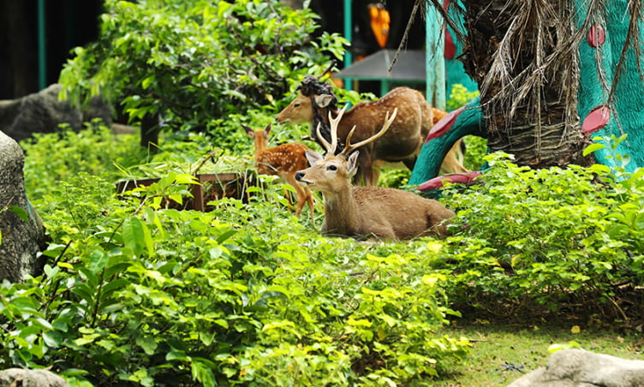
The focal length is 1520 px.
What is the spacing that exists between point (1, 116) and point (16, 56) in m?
2.54

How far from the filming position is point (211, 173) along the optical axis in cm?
1383

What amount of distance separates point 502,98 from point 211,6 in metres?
12.7

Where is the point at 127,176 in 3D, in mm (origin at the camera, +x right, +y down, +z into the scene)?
(-1734, -149, 13523)

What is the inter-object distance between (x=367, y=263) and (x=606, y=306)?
5.56 feet

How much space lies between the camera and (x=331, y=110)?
49.3ft

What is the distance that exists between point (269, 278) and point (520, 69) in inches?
183

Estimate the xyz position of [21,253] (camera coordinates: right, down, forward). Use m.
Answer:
(-1.53, 0.31, 7.75)

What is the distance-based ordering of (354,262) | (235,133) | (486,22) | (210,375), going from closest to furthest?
1. (210,375)
2. (354,262)
3. (486,22)
4. (235,133)

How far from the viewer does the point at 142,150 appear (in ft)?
83.1

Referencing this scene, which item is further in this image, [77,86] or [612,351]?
[77,86]

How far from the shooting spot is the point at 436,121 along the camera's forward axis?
656 inches

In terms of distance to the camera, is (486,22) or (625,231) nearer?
(625,231)

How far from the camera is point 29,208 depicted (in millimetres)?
8195

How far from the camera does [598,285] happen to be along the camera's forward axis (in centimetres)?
812

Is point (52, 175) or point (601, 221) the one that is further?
point (52, 175)

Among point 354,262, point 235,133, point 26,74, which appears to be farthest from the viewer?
point 26,74

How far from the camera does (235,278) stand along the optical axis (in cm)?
716

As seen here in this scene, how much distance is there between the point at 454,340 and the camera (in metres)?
7.34

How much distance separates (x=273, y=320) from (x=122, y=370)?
813 mm

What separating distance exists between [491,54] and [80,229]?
428 cm

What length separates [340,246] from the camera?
353 inches

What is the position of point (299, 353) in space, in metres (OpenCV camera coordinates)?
(-0.09, 0.65, 6.19)
